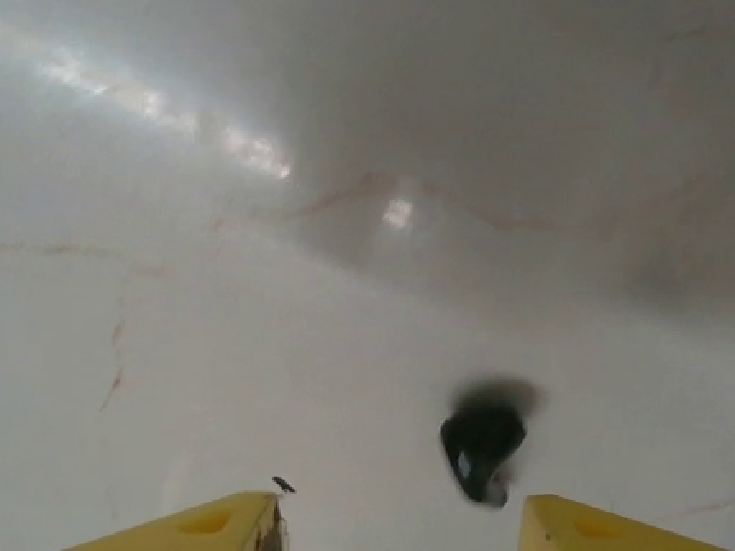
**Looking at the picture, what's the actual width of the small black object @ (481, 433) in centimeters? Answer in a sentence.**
The estimated width of the small black object @ (481, 433) is 1.4 centimeters.

